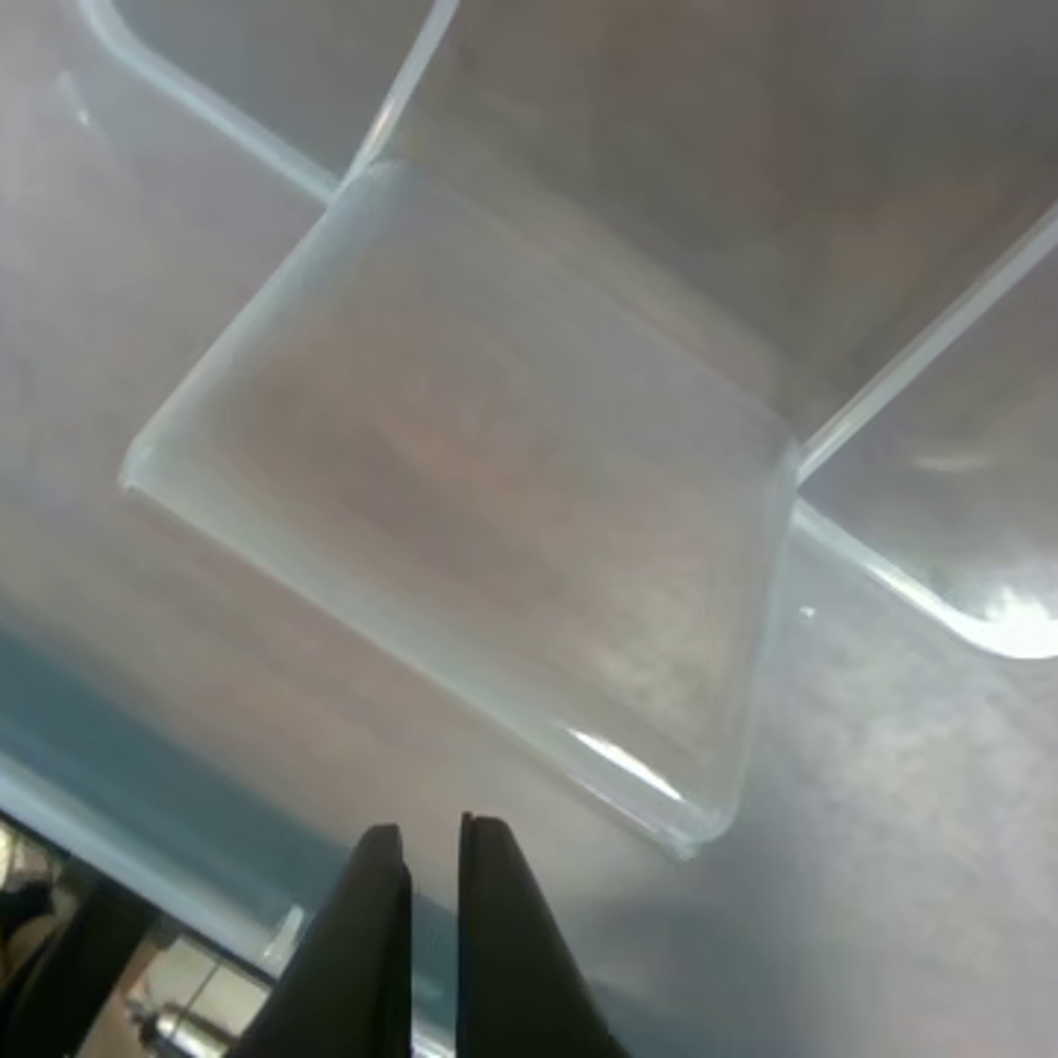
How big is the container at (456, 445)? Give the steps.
True size ≈ 14.1 cm
Edge pixels: (248, 308), (759, 649)
Size in pixels = √((759 - 248)² + (649 - 308)²) = 614 px
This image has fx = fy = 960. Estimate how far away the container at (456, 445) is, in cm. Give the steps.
Distance from the camera = focal length · true size / size in pixels = 960 · 14.1 / 614 = 22.0 cm
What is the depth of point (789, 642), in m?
0.220
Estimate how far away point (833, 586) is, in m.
0.208
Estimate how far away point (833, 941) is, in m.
0.269
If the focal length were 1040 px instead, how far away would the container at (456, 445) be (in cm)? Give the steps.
Distance from the camera = focal length · true size / size in pixels = 1040 · 14.1 / 614 = 23.9 cm
